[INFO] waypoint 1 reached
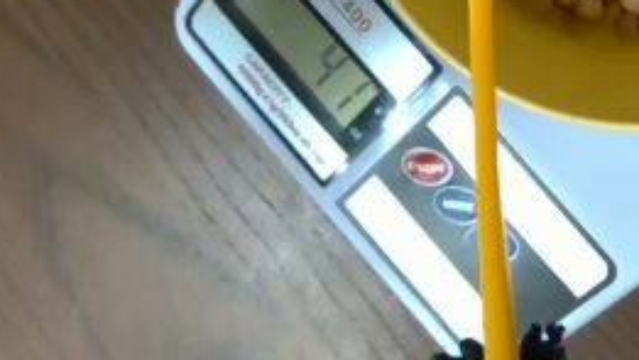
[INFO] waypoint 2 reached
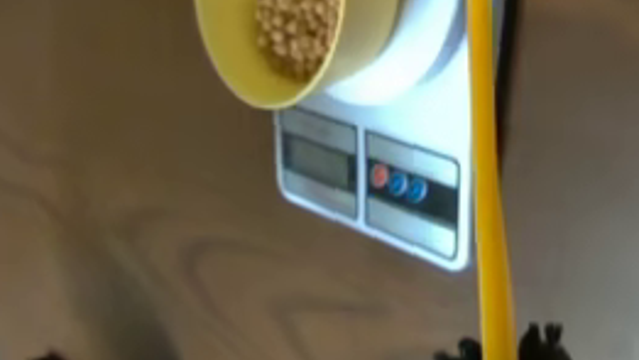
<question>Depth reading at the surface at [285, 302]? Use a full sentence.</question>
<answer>Looking through the camera, the surface at [285, 302] is about 0.544 m away.</answer>
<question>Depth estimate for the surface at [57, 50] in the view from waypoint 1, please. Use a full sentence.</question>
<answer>In camera coordinates, the surface at [57, 50] in the view from waypoint 1 has a depth of 0.296 m.</answer>
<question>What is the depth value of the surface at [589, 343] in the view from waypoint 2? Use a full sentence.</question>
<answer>Seen from the camera, the surface at [589, 343] in the view from waypoint 2 lies at a depth of 0.367 m.</answer>
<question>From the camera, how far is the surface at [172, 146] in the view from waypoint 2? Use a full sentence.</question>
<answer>The surface at [172, 146] in the view from waypoint 2 is at a depth of 0.622 m.</answer>
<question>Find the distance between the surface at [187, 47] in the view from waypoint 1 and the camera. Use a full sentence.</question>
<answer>The depth of the surface at [187, 47] in the view from waypoint 1 is 0.255 m.</answer>
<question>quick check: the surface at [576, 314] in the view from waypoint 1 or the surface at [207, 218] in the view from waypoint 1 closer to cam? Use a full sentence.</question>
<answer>Looking at the surface at [576, 314] in the view from waypoint 1 and the surface at [207, 218] in the view from waypoint 1, what sits nearer the lens is the surface at [576, 314] in the view from waypoint 1.</answer>
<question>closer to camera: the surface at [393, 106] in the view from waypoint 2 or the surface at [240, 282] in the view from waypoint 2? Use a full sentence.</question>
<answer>Looking at the surface at [393, 106] in the view from waypoint 2 and the surface at [240, 282] in the view from waypoint 2, what sits nearer the lens is the surface at [393, 106] in the view from waypoint 2.</answer>
